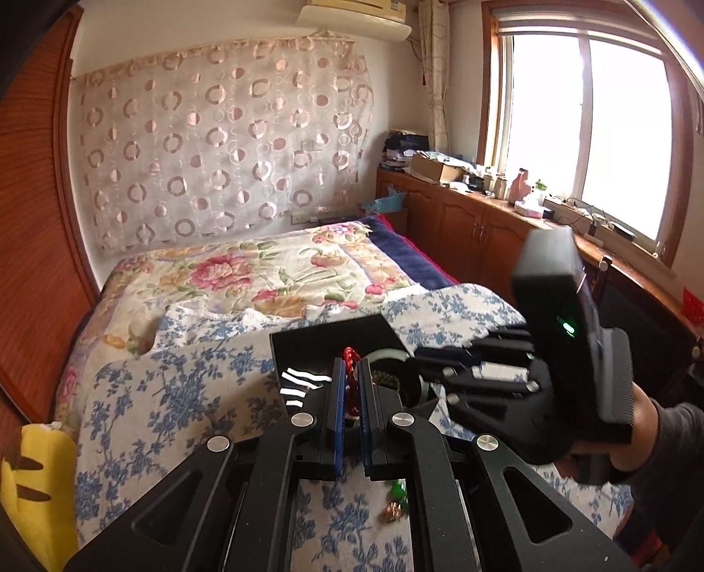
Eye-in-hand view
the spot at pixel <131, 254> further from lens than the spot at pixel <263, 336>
Yep.
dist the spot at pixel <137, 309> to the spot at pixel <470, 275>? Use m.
1.70 m.
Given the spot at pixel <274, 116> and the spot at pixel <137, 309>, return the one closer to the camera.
The spot at pixel <137, 309>.
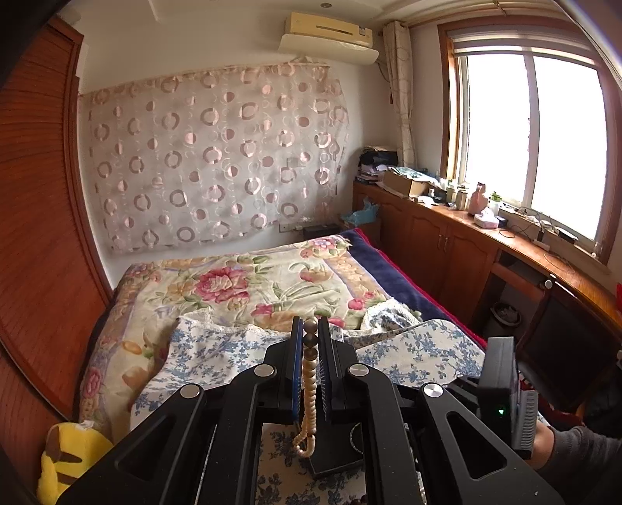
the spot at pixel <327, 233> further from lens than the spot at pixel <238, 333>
Yep.
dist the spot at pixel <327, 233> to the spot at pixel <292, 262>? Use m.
0.96 m.
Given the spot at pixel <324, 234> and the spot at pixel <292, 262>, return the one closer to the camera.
The spot at pixel <292, 262>.
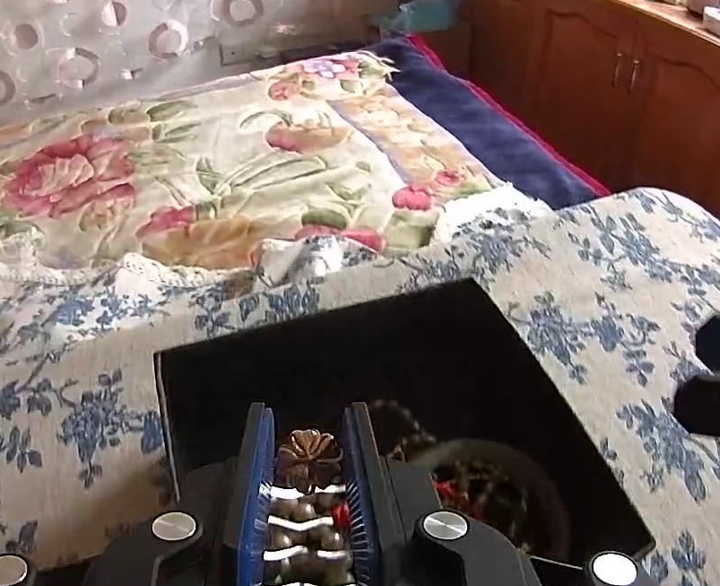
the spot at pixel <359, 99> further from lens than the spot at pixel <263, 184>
Yep.
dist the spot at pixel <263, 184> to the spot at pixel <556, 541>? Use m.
0.81 m.
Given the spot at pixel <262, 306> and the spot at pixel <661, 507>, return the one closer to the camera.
The spot at pixel <661, 507>.
